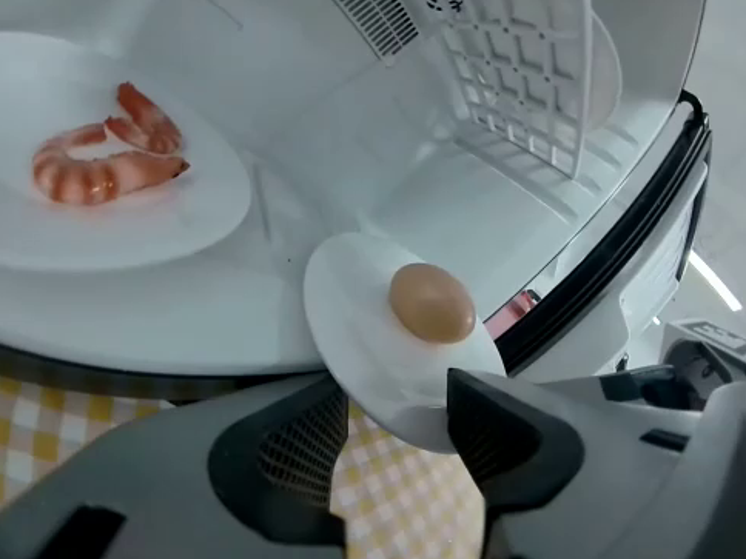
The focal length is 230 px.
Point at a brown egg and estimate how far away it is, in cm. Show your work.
Pixel: (430, 301)
Opposite edges: (394, 277), (470, 332)
Size in pixels = sqrt((470 - 394)**2 + (332 - 277)**2) = 94 px
Actual size ~ 5.1 cm
Distance = focal length * actual size / size in pixels = 230 * 5.1 / 94 = 12.5 cm
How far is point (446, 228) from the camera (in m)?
0.257
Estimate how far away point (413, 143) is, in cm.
27.6
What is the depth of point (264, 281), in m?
0.103
